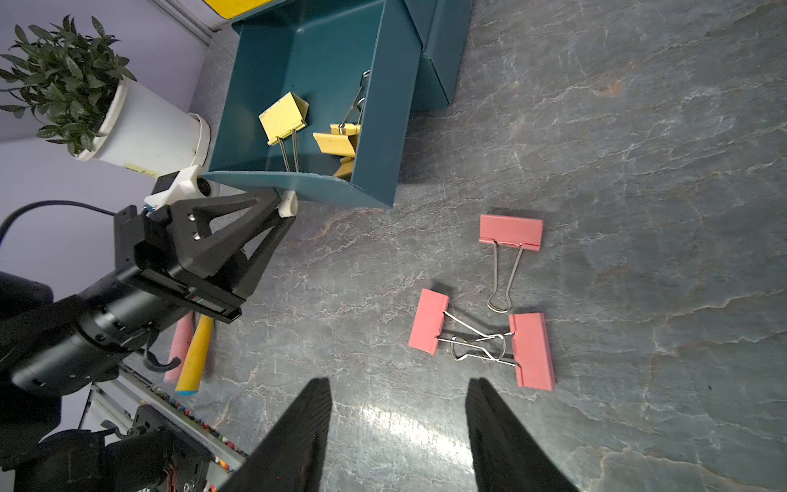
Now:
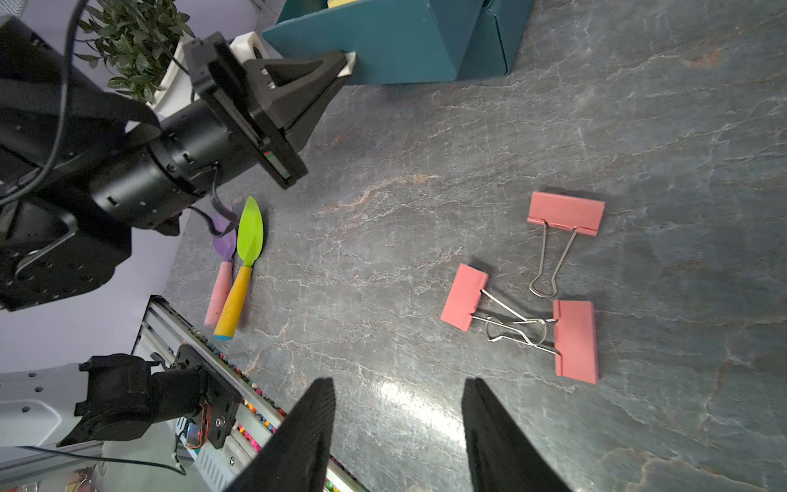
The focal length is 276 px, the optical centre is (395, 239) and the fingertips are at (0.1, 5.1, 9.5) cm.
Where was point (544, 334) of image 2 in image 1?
[504, 348]
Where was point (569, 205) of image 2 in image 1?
[513, 224]
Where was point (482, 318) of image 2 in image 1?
[447, 340]
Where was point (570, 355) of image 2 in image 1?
[528, 365]
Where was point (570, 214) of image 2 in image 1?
[515, 233]
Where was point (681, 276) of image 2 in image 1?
[612, 280]
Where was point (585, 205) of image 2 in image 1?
[527, 223]
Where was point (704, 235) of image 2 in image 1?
[626, 242]
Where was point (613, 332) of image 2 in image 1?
[563, 338]
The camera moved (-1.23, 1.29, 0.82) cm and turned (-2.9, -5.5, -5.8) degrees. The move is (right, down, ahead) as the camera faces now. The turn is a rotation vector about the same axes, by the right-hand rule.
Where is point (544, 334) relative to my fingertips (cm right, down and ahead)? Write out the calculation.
Match in image 1: (504, 348)
Lens distortion: small
With the camera's turn undone = (504, 348) rotated by (2.9, 5.5, 5.8) degrees = (522, 348)
Shift in x = 522 - 544 = -22 px
Pixels from centre = 522 - 395 = 127 px
Depth = (focal length × move right - pixels from centre × move ahead) / shift = (276 × (-1.23) - 127 × 0.82) / (-22) = (-339.48 - 104.14) / (-22) = -443.62 / (-22) = 20.2 cm
Right of the camera ≈ 11.0 cm
Down from the camera ≈ 6.5 cm
Offset = (right, down, depth) - fingertips = (11.0, 6.5, 20.2) - (0.1, 5.1, 9.5) = (10.9, 1.4, 10.7) cm
Is that point where the fingertips would close? no
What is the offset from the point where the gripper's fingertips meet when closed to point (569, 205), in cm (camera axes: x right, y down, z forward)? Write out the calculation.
Match in image 1: (513, 224)
Lens distortion: small
With the camera's turn undone = (513, 224) rotated by (2.9, 5.5, 5.8) degrees = (548, 223)
Shift in x = 548 - 569 = -21 px
Pixels from centre = 548 - 395 = 153 px
Depth = (focal length × move right - pixels from centre × move ahead) / shift = (276 × (-1.23) - 153 × 0.82) / (-21) = (-339.48 - 125.46) / (-21) = -464.94 / (-21) = 22.1 cm
Right of the camera = (x - centre x) × depth / focal length = (569 - 395) × 22.1 / 276 = 13.9 cm
Down from the camera = (y - centre y) × depth / focal length = (205 - 239) × 22.1 / 276 = -2.7 cm
Offset = (right, down, depth) - fingertips = (13.9, -2.7, 22.1) - (0.1, 5.1, 9.5) = (13.8, -7.8, 12.6) cm
Is that point where the fingertips would close? no
